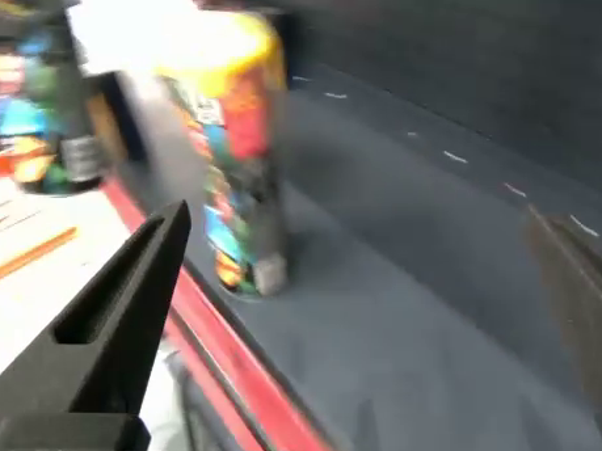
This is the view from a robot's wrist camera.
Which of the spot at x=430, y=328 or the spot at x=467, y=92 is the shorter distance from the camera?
The spot at x=430, y=328.

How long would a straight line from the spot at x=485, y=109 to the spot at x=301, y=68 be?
304 millimetres.

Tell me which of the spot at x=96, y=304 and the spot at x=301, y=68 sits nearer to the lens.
The spot at x=96, y=304.

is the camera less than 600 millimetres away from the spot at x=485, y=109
Yes.

